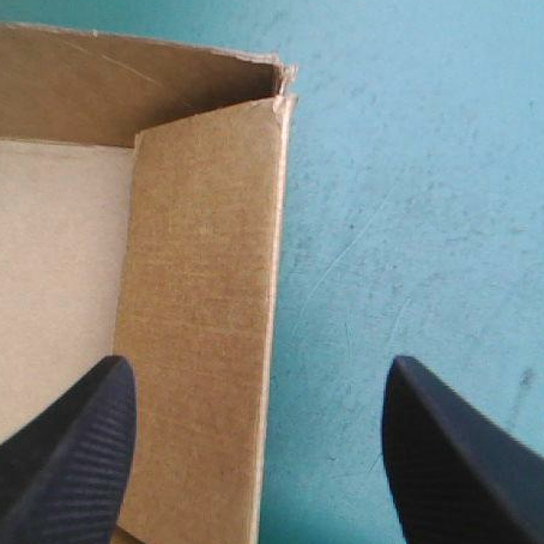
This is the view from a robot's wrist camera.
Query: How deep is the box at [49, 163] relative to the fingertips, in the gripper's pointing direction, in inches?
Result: Still 8.4 in.
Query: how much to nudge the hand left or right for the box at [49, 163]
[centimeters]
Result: Around 11.0 cm left.
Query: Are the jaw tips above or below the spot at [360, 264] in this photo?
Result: In the photo, the jaw tips are below the spot at [360, 264].
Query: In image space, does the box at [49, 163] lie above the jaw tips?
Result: Yes.
